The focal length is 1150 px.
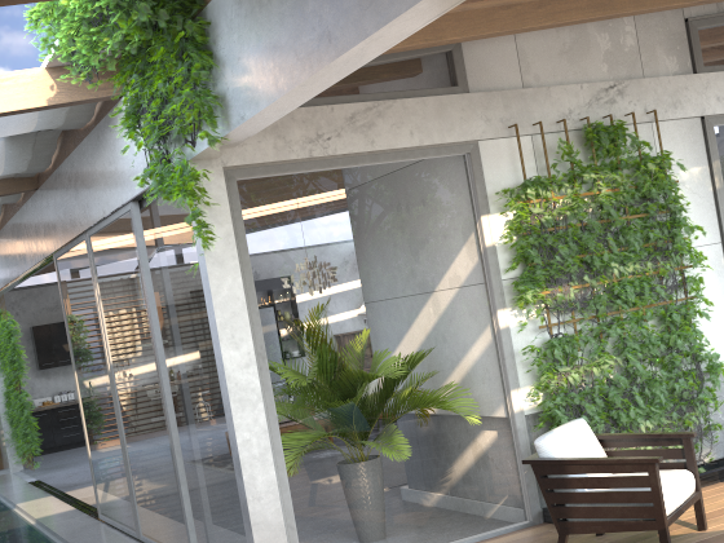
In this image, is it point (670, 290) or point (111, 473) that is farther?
point (111, 473)

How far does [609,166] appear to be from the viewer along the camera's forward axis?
8.08 metres

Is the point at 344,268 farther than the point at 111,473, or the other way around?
the point at 111,473

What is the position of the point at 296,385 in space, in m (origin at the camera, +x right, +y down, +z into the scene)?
(-0.41, 0.72, 7.17)

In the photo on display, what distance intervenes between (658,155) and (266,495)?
147 inches

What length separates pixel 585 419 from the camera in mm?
7622

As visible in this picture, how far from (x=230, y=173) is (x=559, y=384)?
2.63 meters

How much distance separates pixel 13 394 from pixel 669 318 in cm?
1199

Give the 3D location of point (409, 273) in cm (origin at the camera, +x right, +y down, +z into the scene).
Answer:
(31, 1, 756)

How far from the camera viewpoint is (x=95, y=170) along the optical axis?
9349mm

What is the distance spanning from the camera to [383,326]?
24.4ft

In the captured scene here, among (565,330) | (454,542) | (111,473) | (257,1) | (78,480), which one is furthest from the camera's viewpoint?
(78,480)

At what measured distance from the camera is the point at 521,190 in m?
7.76

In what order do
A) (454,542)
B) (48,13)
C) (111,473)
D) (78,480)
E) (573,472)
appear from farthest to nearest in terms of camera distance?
1. (78,480)
2. (111,473)
3. (454,542)
4. (48,13)
5. (573,472)

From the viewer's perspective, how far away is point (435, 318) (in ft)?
24.9

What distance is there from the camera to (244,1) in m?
5.68

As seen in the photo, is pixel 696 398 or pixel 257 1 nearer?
pixel 257 1

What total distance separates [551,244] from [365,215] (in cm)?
133

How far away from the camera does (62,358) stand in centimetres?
2111

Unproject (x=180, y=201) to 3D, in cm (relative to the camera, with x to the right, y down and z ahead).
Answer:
(-101, -39, 644)

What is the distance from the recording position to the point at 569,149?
7808mm

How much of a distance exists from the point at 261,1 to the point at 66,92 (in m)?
2.98

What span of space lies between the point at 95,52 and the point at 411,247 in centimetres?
232
